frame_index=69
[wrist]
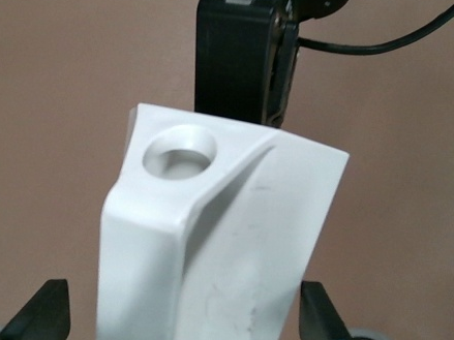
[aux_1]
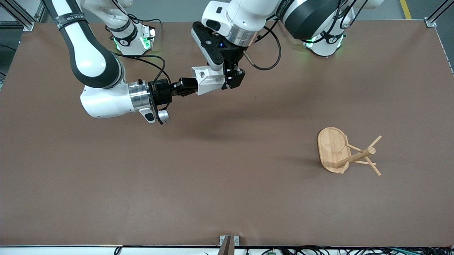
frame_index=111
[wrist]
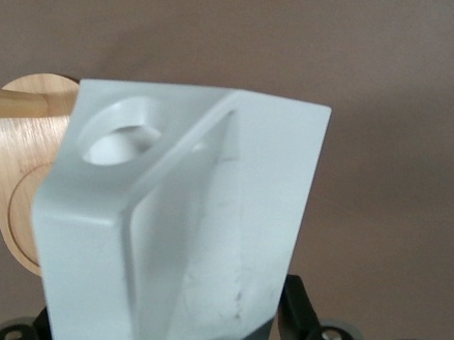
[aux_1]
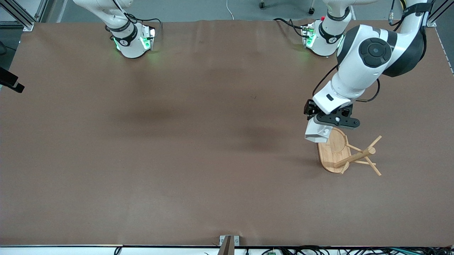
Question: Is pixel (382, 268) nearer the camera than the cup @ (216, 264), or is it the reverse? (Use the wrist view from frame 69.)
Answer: The cup @ (216, 264).

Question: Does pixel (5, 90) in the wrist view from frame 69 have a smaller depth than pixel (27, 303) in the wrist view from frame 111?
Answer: No.

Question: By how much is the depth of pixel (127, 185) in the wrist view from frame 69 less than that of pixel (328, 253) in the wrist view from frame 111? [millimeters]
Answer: 312 millimetres.

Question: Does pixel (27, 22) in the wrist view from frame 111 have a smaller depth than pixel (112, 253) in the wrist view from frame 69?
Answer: No.

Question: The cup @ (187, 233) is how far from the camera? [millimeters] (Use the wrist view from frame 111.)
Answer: 109 millimetres.

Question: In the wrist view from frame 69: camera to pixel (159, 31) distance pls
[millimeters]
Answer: 631 millimetres.

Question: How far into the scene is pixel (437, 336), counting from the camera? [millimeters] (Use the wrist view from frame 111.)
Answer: 446 millimetres.

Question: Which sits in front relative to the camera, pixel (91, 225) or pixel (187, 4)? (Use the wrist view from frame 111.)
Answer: Pixel (91, 225).

